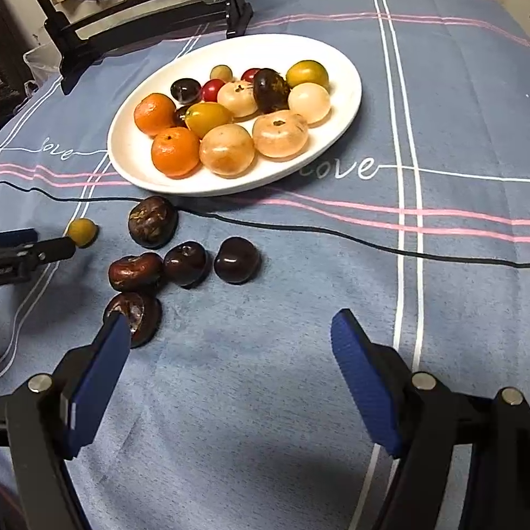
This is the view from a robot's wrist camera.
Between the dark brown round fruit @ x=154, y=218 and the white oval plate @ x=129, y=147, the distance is 11 cm.
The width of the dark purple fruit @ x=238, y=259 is 3 cm.
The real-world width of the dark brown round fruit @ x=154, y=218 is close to 4 cm.
